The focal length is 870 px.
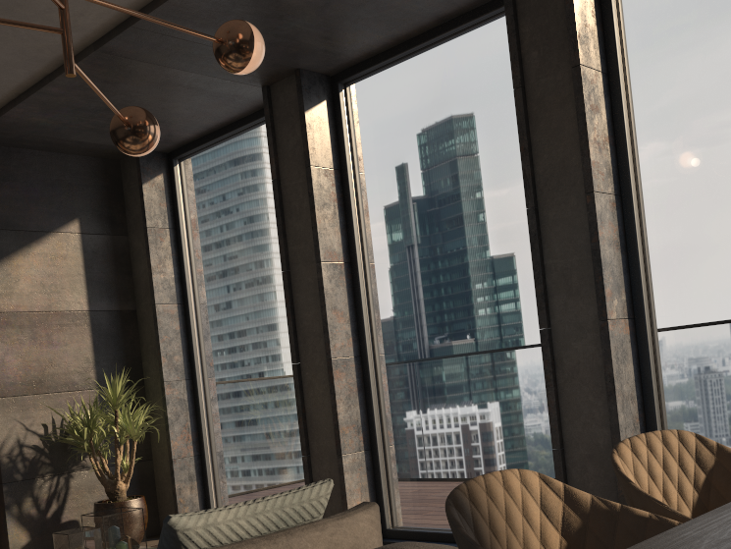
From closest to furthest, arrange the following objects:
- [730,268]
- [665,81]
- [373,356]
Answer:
[730,268]
[665,81]
[373,356]

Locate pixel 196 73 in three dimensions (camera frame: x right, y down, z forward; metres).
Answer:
(-1.02, -1.21, 5.48)

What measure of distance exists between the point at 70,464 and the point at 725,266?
4.76m

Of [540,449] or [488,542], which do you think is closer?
[488,542]

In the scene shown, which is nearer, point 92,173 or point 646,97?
point 646,97

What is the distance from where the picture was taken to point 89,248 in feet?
22.3

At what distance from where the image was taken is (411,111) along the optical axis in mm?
5309

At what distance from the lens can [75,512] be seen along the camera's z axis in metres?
6.33

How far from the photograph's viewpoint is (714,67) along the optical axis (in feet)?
13.2

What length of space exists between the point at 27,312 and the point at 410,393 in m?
2.97

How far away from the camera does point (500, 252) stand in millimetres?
4828

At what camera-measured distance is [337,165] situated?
5659mm

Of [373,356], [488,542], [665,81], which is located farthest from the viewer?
[373,356]

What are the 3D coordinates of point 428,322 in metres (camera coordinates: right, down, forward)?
(0.38, 0.29, 5.19)

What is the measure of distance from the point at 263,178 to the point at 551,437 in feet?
9.94

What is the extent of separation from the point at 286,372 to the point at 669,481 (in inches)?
167

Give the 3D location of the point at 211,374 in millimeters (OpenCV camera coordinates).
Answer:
(-1200, 779, 6741)

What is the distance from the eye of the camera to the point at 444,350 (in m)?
5.10

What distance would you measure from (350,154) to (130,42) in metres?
1.48

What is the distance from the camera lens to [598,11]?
4.37 metres

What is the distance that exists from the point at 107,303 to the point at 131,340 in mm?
342

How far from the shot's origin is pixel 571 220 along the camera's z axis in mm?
4213

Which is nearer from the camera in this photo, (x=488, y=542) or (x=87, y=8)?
(x=488, y=542)
